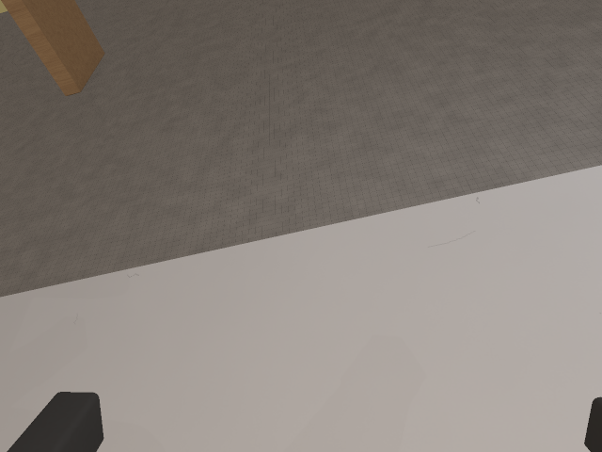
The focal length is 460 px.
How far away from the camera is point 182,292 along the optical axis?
21.6 centimetres

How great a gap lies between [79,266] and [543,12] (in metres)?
1.754

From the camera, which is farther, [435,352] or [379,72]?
[379,72]

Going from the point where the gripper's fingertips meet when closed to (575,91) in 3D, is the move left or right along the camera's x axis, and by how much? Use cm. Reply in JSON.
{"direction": "right", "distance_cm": 75.1}

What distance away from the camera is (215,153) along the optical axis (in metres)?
1.520

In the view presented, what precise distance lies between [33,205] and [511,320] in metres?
1.736

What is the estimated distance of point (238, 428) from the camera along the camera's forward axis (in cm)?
16.2

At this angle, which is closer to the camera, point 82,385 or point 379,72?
point 82,385

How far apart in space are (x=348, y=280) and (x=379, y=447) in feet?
0.228

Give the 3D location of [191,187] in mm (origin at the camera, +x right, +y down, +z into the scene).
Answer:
(-339, -118, 1412)

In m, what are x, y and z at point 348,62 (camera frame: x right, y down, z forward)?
(0.180, -0.620, 1.735)

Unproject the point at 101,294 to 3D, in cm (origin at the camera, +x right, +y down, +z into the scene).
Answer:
(-10.0, 3.4, 22.9)

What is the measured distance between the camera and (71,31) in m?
2.265

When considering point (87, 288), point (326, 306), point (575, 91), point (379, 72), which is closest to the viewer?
point (326, 306)

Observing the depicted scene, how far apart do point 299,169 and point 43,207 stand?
902 mm

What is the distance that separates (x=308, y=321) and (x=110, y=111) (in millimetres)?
2044

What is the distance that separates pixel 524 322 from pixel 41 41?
2.422 metres

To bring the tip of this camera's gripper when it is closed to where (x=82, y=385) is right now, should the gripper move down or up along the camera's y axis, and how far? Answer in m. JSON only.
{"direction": "down", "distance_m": 0.027}

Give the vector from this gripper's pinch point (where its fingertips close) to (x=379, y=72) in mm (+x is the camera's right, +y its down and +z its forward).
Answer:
(270, -587, 1529)

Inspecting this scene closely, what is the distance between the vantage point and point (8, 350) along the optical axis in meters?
0.218

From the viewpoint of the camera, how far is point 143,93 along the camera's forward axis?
202.4cm

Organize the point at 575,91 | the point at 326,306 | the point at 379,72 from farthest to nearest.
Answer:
1. the point at 379,72
2. the point at 575,91
3. the point at 326,306

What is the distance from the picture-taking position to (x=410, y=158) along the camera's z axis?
1244 millimetres

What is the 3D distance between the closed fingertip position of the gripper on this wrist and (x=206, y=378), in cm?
9.9

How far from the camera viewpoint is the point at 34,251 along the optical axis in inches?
54.50

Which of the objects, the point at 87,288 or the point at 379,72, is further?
the point at 379,72

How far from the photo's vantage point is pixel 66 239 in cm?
138.7
